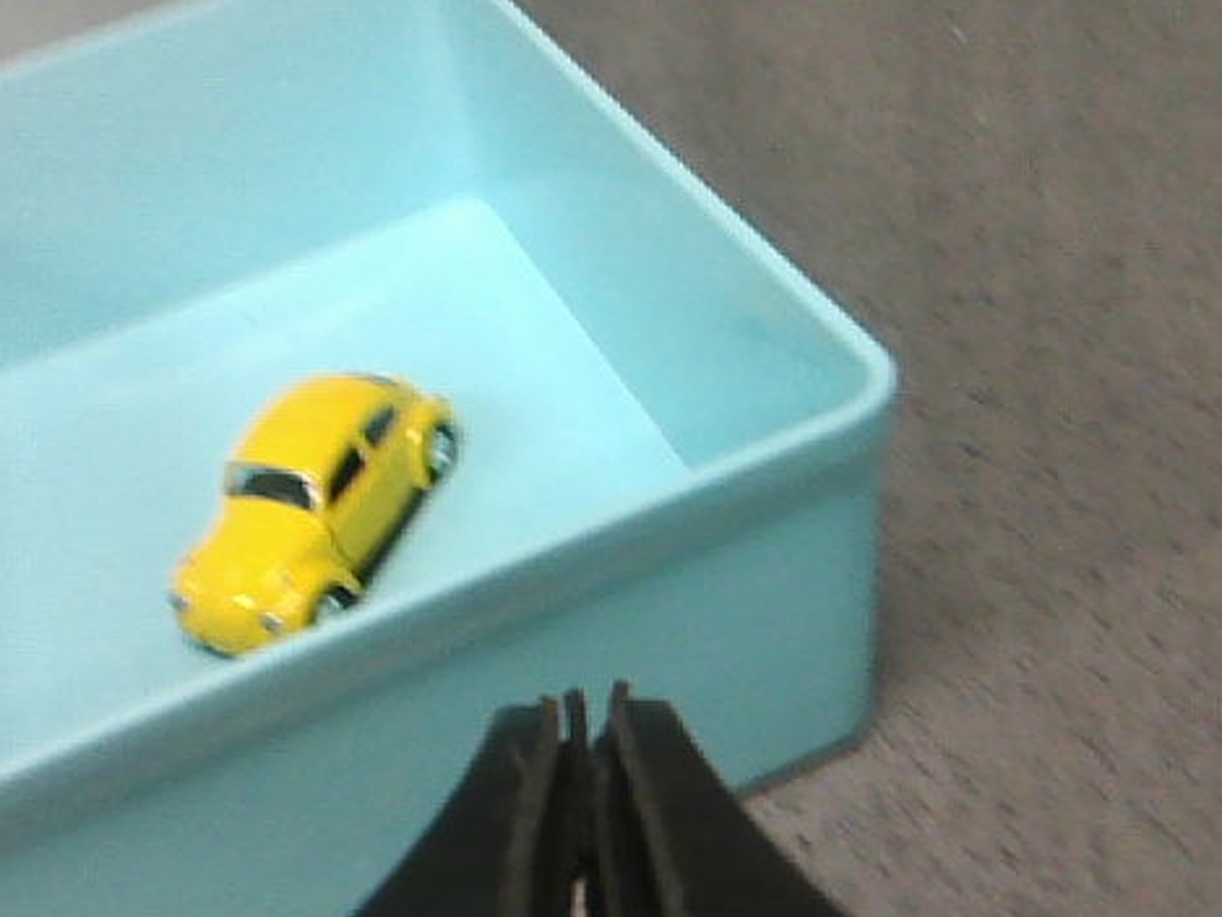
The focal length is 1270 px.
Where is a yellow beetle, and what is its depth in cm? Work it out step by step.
Location: (326, 478)
Edge pixels: (210, 648), (397, 381)
Span in pixels = √((397 − 210)² + (648 − 381)²) = 326 px
Real span ≈ 9.3 cm
Depth = focal length × real span ÷ span in pixels = 1270 × 9.3 ÷ 326 = 36.2 cm
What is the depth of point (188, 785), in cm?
22.3
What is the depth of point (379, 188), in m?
0.500
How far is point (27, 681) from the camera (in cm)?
36.5
